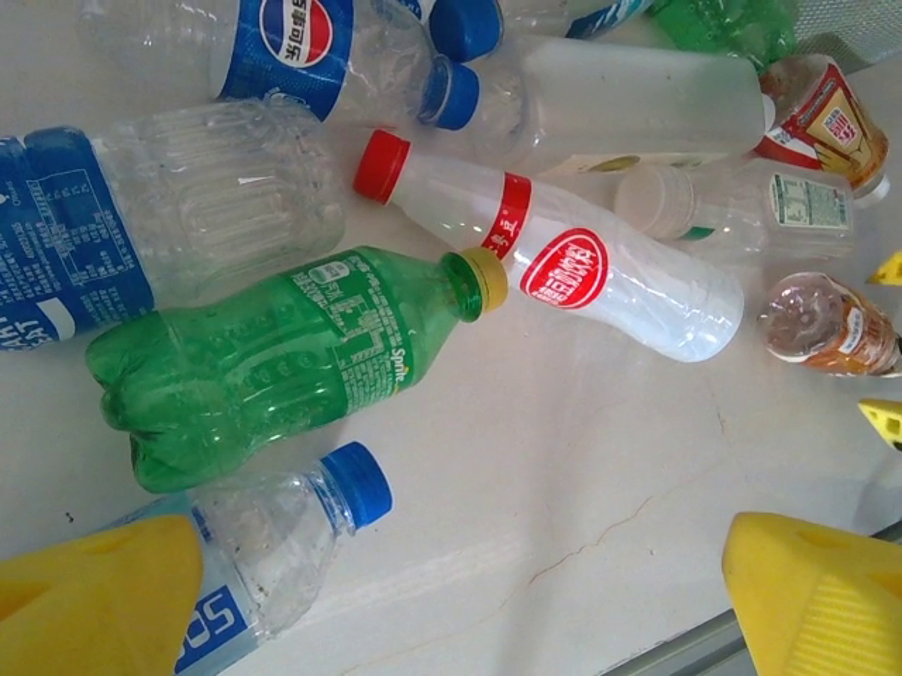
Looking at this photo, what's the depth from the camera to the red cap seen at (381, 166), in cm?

It's 24.2 centimeters away.

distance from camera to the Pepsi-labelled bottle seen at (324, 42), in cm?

That's 20.4 centimeters.

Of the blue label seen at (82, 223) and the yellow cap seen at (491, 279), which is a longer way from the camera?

The yellow cap sits farther back.

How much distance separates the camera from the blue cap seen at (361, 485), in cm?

Roughly 20.7 centimeters from the viewpoint.

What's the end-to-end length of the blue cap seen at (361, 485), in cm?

3.1 centimeters.

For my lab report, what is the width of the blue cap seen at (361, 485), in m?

0.017 meters or so.

